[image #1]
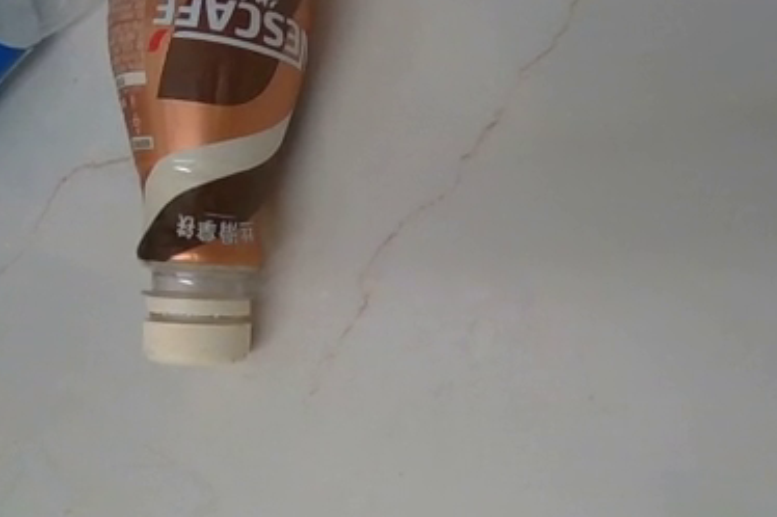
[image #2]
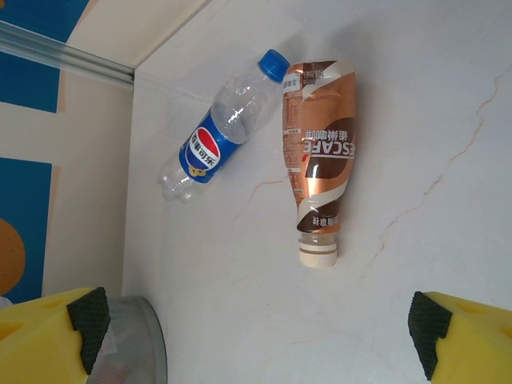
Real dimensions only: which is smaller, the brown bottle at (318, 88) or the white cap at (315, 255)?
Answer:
white cap
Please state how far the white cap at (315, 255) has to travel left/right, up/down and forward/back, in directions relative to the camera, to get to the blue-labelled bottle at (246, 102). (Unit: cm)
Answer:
left: 5.9 / up: 14.7 / forward: 7.3
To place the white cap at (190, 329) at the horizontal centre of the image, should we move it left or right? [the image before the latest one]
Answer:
right
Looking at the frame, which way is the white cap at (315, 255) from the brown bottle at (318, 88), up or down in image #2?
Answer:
down
